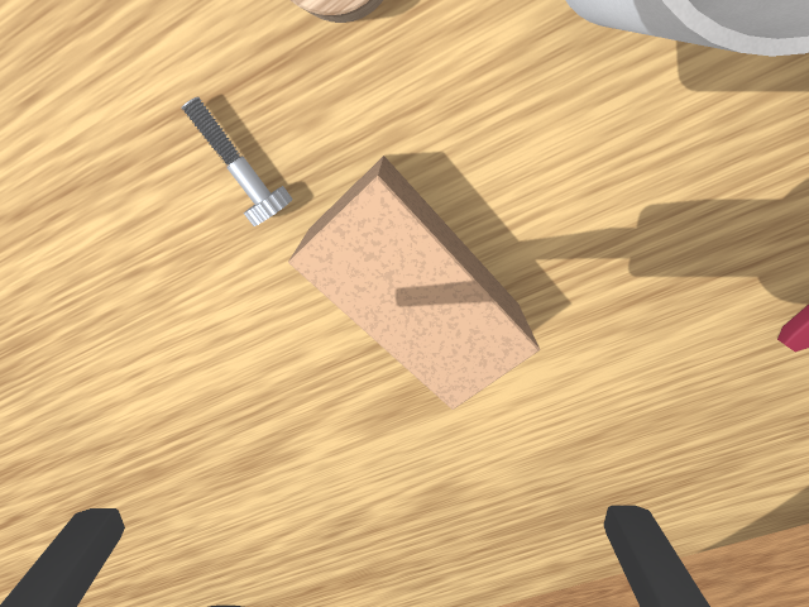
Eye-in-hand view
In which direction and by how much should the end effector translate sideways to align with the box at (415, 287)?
Centering the tool tip on the box calls for a sideways translation of 0.012 meters to the right.
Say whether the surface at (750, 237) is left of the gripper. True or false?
False
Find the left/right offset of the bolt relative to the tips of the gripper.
The arm's lateral step to align the jaws with the bolt is 0.055 meters to the left.
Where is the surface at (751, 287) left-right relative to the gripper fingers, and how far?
Centering the tool tip on the surface at (751, 287) calls for a sideways translation of 0.167 meters to the right.
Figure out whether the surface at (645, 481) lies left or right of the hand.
The lateral correction needed for the surface at (645, 481) is to the right.
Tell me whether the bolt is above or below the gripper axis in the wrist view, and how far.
Aligning the fingers with the bolt, as seen in the wrist camera, takes a vertical move of 0.047 meters up.
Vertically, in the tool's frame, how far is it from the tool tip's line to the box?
The TCP, moving up or down in the tool frame to center on the box, needs to go 0.009 meters up.
